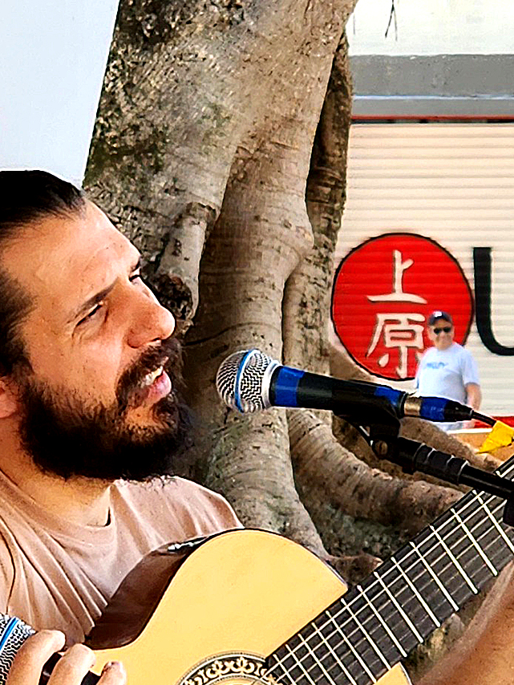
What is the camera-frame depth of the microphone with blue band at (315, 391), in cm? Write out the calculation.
Edges: (219, 396), (470, 407)
Real size across the view ~ 19.0 cm
Size in pixels = sqrt((470 - 219)**2 + (407 - 396)**2) = 251 px
Focal length ~ 3180 px
Depth = focal length * real size / size in pixels = 3180 * 19.0 / 251 = 240.7 cm
